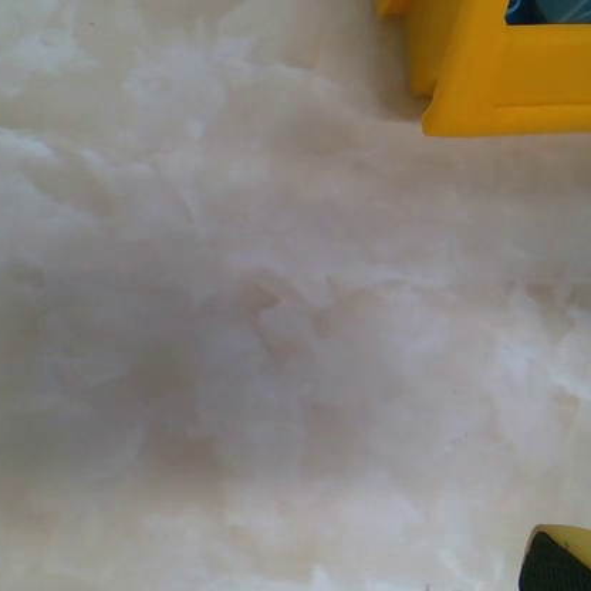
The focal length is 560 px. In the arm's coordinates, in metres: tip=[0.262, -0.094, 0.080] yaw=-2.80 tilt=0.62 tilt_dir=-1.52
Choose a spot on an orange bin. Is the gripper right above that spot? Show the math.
Orange bin: at (564, 93)
Where the gripper would land: (196, 495)
Gap right in the picture ≈ 0.097 m
Gap up in the picture ≈ 0.114 m
Picture right, in the arm's axes = (cos(yaw), sin(yaw)) = (cos(-2.80), sin(-2.80)) = (-0.942, -0.335)
Picture up, in the arm's axes = (-sin(yaw), cos(yaw)) = (0.335, -0.942)
Move = gap right · picture right + gap up · picture up = 0.097 · (-0.942, -0.335) + 0.114 · (0.335, -0.942) = (-0.053, -0.140) m
Target = tip + move = (0.262, -0.094) + (-0.053, -0.140) = (0.209, -0.234) m
Length of the move = √((-0.053)² + (-0.140)²) = 0.150 m
Lined up (within 0.02 m)? 0.150 ≥ 0.02, so no
